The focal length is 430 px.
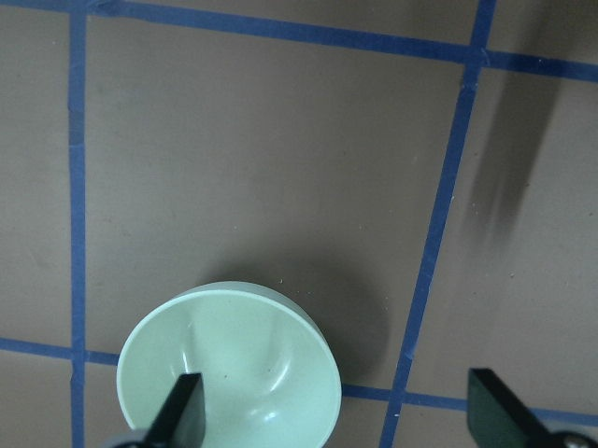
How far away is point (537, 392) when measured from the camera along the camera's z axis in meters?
0.315

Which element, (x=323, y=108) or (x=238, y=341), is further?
(x=238, y=341)

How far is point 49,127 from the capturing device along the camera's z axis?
0.905ft

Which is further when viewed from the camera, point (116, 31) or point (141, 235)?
point (141, 235)

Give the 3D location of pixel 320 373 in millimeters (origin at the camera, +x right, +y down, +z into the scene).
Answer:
(13, 95, 274)

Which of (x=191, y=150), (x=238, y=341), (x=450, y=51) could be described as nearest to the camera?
(x=450, y=51)

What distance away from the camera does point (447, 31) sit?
25.2 centimetres

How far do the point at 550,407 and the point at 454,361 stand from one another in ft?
0.273

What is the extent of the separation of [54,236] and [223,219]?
0.386ft

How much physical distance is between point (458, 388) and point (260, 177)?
0.209 metres

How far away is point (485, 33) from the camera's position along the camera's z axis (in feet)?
0.825

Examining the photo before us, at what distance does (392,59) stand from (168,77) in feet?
0.444

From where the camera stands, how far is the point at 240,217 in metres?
0.288

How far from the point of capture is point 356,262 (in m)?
0.293

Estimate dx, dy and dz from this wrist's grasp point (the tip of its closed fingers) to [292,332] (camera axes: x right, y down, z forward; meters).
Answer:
(-0.017, 0.017, 0.138)

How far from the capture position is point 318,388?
280mm

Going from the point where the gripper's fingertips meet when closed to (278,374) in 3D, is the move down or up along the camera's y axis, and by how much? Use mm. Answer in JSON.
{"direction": "down", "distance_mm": 51}

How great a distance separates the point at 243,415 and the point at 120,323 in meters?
0.111

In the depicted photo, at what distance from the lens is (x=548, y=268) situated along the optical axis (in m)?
0.289

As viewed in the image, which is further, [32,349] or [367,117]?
[32,349]

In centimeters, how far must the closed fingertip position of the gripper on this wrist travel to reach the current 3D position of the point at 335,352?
15.7

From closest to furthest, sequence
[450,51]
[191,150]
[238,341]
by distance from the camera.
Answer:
[450,51]
[191,150]
[238,341]

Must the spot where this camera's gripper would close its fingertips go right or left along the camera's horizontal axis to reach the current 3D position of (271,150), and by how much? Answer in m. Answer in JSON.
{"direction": "left", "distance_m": 0.030}

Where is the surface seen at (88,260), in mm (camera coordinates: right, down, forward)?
(-147, 26, 300)

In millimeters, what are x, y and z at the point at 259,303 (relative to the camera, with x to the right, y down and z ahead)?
(-29, 55, 299)

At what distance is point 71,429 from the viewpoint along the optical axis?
340 millimetres

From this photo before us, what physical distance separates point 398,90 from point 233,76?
100mm
